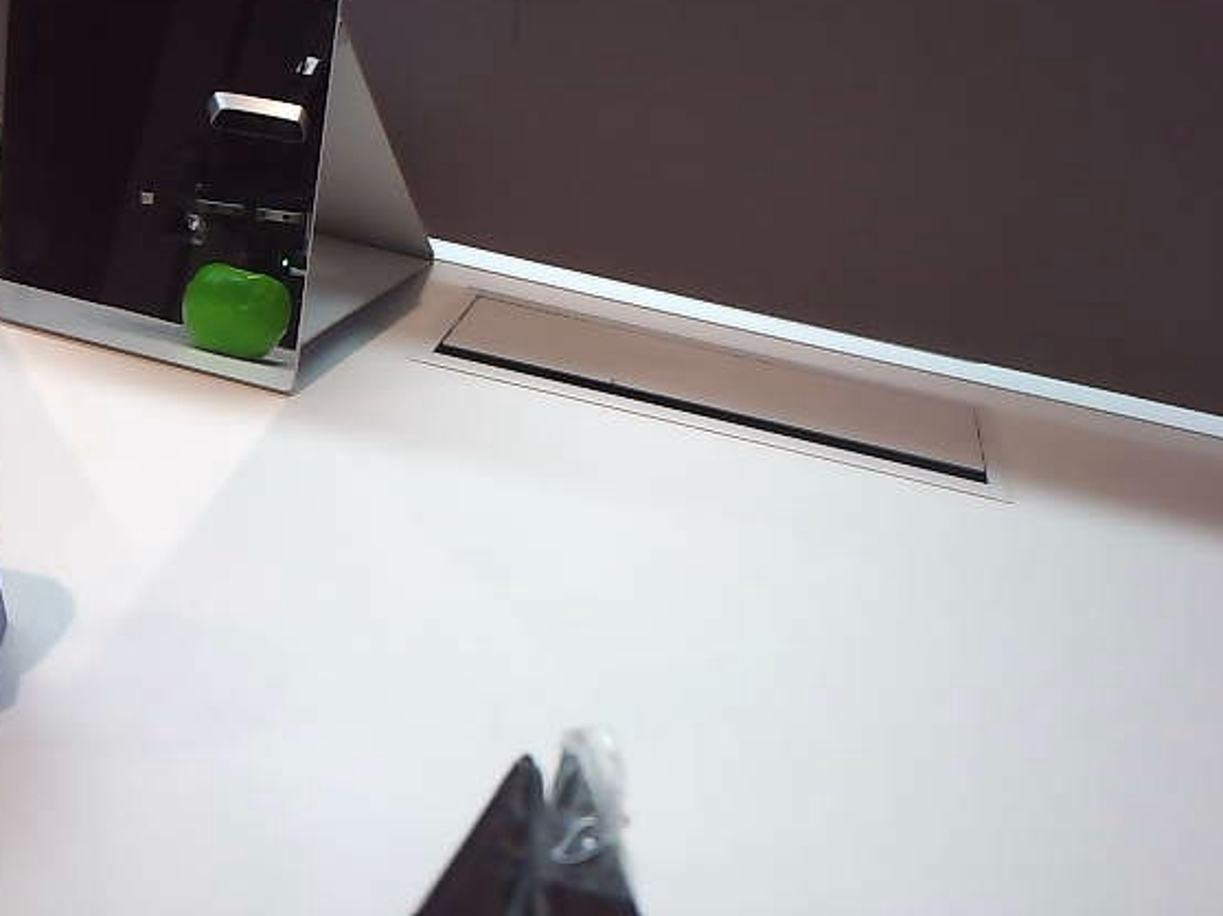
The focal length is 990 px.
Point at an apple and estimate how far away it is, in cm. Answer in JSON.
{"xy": [235, 312], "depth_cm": 58.3}
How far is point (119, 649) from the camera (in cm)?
41.8
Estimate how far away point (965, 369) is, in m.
0.76
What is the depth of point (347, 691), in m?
0.42
